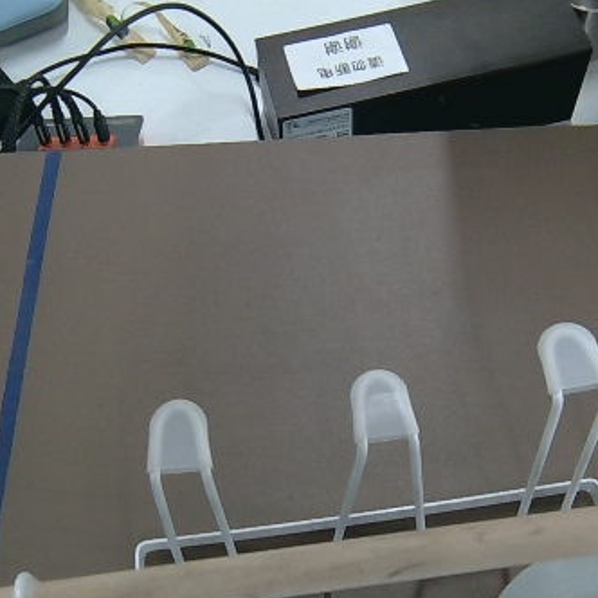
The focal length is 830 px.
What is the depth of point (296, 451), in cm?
43.5
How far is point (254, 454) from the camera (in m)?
0.436
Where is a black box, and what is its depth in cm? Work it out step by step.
Pixel: (496, 56)
Edge pixels: (259, 70), (589, 51)
Apparent size = √((589 − 259)² + (70 − 51)²) = 331 px
Actual size ≈ 23.0 cm
Depth = focal length × actual size / apparent size = 830 × 23.0 / 331 = 57.7 cm
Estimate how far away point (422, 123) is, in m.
0.604
